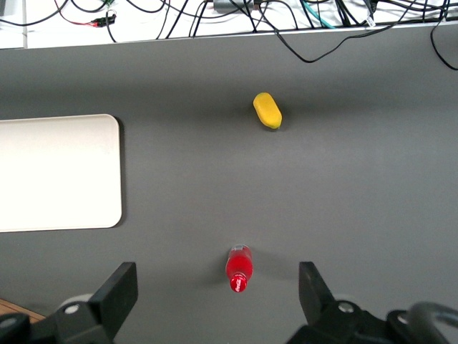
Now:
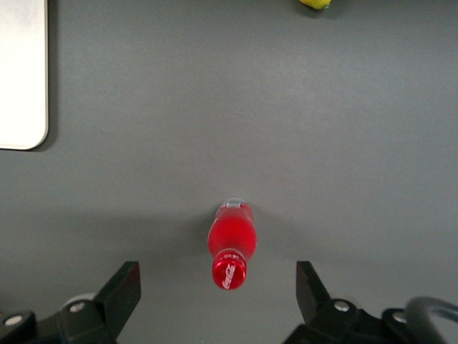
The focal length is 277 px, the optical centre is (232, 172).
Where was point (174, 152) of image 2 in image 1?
[198, 219]
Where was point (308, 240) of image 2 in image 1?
[288, 266]
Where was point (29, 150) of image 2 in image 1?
[112, 227]
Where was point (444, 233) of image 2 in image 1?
[375, 253]
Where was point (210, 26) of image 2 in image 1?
[213, 143]
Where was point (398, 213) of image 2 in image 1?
[343, 242]
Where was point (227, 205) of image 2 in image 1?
[234, 249]
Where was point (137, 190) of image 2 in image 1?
[178, 244]
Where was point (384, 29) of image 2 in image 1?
[315, 133]
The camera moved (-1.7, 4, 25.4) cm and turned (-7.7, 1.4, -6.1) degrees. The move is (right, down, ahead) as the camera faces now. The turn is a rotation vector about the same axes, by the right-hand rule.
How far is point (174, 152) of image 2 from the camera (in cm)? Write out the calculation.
In image 1: (198, 219)
Lens distortion: small
With the camera's turn undone = (198, 219) rotated by (7.7, -1.4, 6.1) degrees = (189, 177)
Shift in y = 177 − 152 = 25 px
Pixels from centre = 177 − 172 = 5 px
Depth = (focal length × move down − pixels from centre × move ahead) / shift = (277 × 4 − 5 × 25.4) / 25 = (1108 − 127) / 25 = 981 / 25 = 39.2 cm
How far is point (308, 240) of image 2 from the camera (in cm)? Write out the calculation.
In image 1: (288, 266)
Lens distortion: small
With the camera's turn undone = (288, 266) rotated by (7.7, -1.4, 6.1) degrees = (271, 231)
Shift in x = 271 − 308 = -37 px
Pixels from centre = 271 − 232 = 39 px
Depth = (focal length × move right − pixels from centre × move ahead) / shift = (277 × (-1.7) − 39 × 25.4) / (-37) = (-470.9 − 990.6) / (-37) = -1461.5 / (-37) = 39.5 cm
